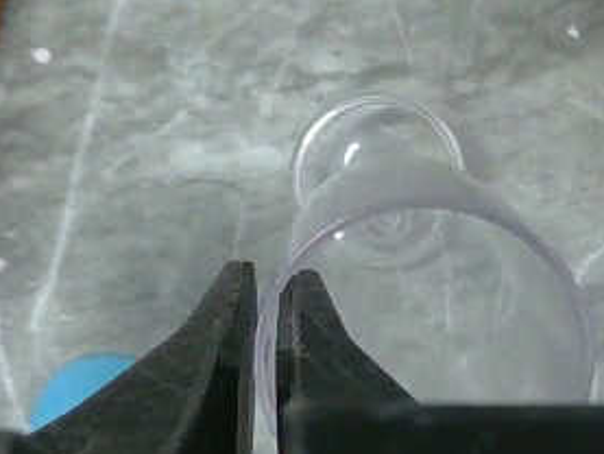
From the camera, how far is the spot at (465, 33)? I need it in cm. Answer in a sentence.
The range from the camera to the spot at (465, 33) is 34.5cm.
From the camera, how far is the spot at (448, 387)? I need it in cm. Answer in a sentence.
The range from the camera to the spot at (448, 387) is 36.7cm.
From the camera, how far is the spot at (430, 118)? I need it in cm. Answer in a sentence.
The range from the camera to the spot at (430, 118) is 35.2cm.
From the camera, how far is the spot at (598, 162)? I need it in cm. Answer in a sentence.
The range from the camera to the spot at (598, 162) is 34.8cm.
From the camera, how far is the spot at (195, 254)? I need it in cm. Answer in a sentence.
The range from the camera to the spot at (195, 254) is 37.1cm.
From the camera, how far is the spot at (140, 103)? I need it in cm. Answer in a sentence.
The range from the camera to the spot at (140, 103) is 36.3cm.
